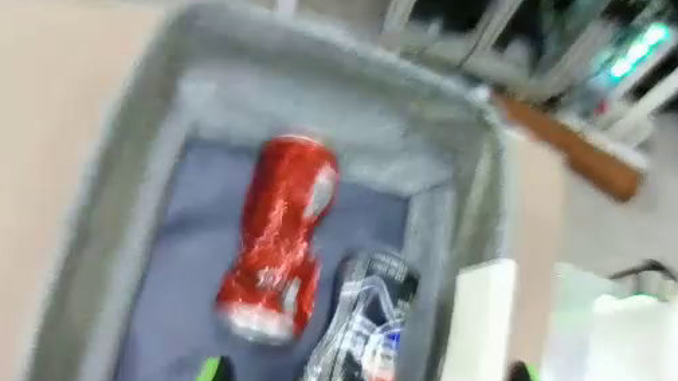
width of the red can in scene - 1.7 in.
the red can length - 5.0 in.
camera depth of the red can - 10.7 in.
